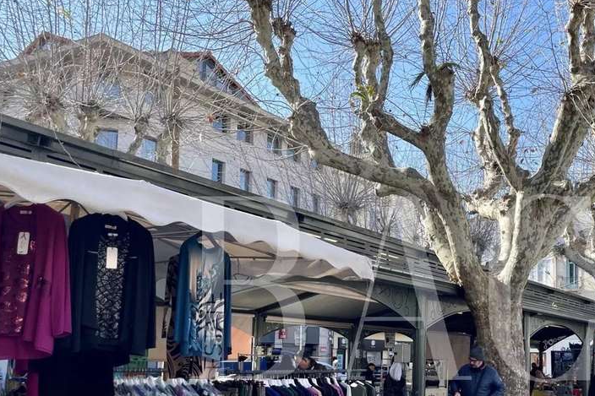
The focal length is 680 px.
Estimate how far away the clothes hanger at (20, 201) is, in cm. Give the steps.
Edge pixels: (4, 205), (32, 203)
Real size ≈ 17.4 cm
Size in the image = √((32 − 4)² + (205 − 203)²) = 28 px
Distance = focal length × real size / size in the image = 680 × 17.4 / 28 = 422.6 cm
